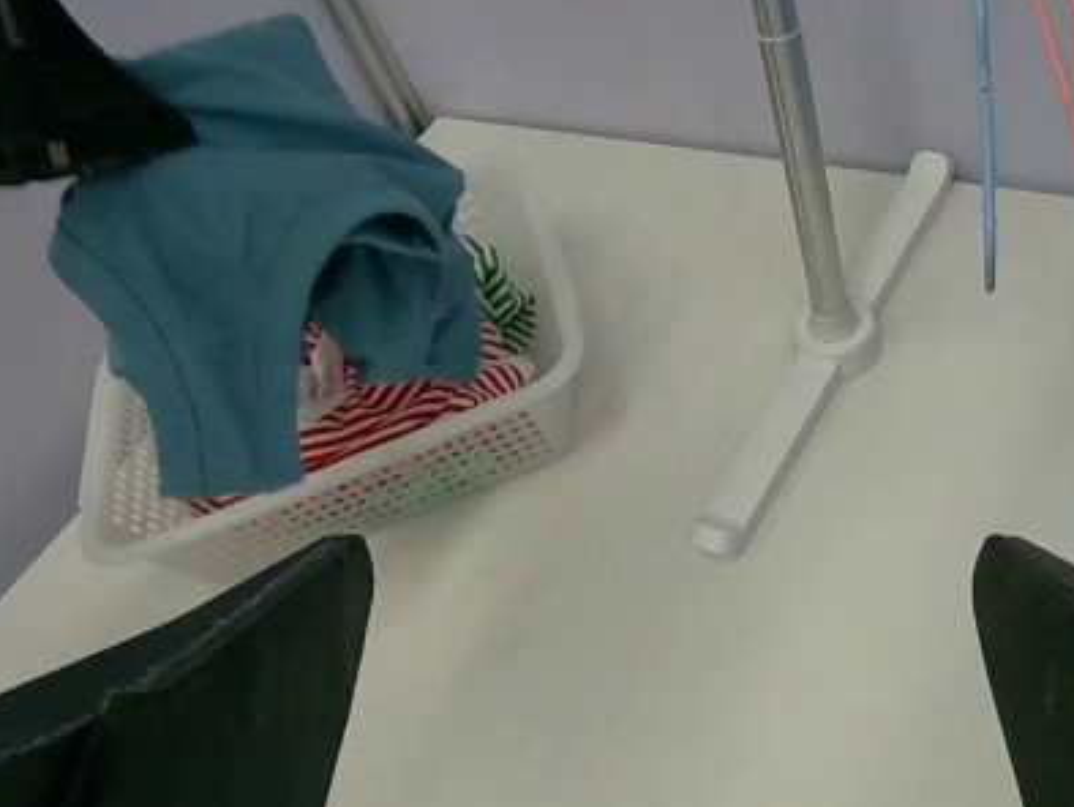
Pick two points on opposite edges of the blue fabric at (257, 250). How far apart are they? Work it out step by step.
Physical size ≈ 17.6 cm
Opposite edges: (103, 325), (439, 162)
Size in pixels = sqrt((439 - 103)^2 + (325 - 162)^2) = 373 px
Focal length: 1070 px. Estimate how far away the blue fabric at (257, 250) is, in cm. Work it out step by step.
Distance from the camera = focal length * physical size / size in pixels = 1070 * 17.6 / 373 = 50.5 cm
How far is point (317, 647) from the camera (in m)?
0.128
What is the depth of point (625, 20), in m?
0.865
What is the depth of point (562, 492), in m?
0.733
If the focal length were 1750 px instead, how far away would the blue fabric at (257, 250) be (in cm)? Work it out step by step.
Distance from the camera = focal length * physical size / size in pixels = 1750 * 17.6 / 373 = 82.6 cm
